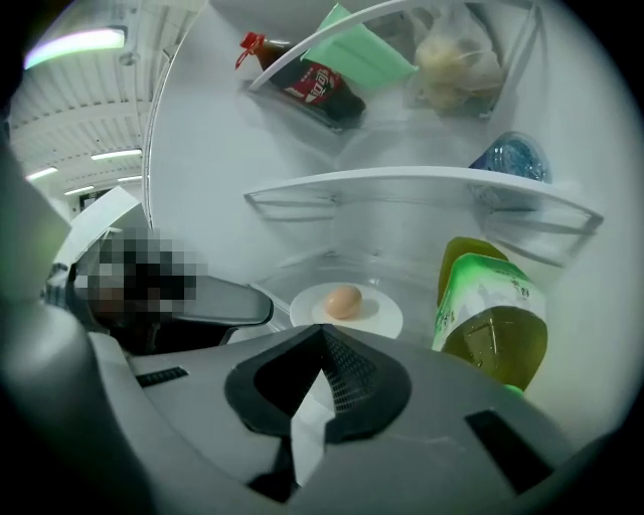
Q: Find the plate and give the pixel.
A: (379, 321)
